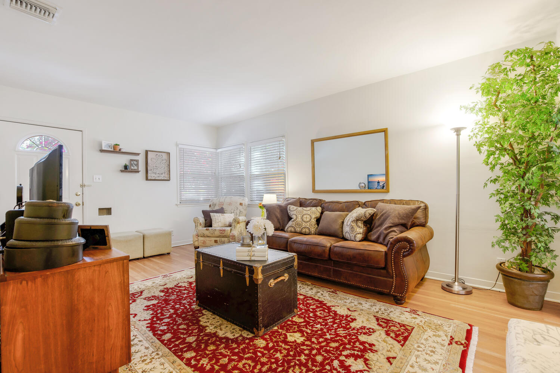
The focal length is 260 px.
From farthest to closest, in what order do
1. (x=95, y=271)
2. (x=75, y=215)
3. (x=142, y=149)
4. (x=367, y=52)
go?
(x=142, y=149)
(x=75, y=215)
(x=367, y=52)
(x=95, y=271)

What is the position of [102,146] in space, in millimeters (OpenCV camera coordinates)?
(-3116, -710, 4512)

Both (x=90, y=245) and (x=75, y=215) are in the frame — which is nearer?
(x=90, y=245)

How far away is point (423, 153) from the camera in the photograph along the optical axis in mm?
3359

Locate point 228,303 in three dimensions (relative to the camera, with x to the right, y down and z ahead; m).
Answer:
(-0.45, 1.02, 2.24)

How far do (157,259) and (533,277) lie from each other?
491cm

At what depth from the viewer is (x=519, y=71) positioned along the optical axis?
9.04 feet

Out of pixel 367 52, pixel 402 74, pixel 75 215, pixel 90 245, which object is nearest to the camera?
pixel 90 245

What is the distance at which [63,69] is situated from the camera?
10.5 feet

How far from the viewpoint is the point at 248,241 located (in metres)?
2.40

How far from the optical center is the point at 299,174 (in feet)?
15.3

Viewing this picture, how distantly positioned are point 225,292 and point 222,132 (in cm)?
463

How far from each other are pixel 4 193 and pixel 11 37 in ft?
7.51

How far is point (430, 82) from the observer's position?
3.31m

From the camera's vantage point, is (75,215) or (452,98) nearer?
(452,98)

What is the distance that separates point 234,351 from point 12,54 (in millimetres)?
3863

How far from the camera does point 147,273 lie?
3.68 meters

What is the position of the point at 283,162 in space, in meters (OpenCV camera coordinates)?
(0.07, -0.47, 4.91)

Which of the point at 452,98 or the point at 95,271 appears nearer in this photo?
the point at 95,271

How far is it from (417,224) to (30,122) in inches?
222

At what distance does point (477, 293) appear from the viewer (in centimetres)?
284

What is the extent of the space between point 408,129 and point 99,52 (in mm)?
3858

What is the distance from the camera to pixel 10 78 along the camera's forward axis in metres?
3.47
